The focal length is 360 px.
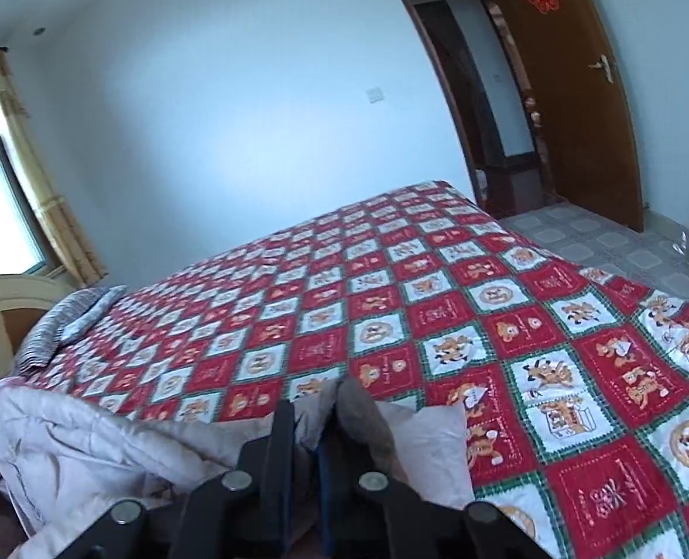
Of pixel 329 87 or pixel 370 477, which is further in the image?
pixel 329 87

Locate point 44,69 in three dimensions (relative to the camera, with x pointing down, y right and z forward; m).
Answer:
(-1.782, -2.217, 1.697)

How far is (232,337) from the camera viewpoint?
67.3 cm

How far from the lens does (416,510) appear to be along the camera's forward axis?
0.211ft

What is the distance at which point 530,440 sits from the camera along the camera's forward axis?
0.276 metres

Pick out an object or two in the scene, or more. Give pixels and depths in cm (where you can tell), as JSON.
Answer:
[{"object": "coat", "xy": [87, 448]}, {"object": "brown door", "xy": [561, 79], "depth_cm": 174.3}]

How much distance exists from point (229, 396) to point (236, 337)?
181 millimetres

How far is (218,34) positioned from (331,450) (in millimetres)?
2530

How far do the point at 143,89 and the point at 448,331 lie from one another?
8.166 feet

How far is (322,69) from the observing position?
1977mm

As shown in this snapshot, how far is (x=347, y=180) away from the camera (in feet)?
7.354

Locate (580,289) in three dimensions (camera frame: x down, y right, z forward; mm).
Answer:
(4, 349, 445)

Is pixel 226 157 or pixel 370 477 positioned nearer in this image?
pixel 370 477

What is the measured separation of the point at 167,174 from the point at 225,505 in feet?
8.274

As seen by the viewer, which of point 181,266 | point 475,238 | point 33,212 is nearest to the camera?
point 475,238

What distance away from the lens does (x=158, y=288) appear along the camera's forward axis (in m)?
1.434

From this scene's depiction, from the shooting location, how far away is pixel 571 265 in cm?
50.4

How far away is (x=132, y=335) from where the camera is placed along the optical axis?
0.945m
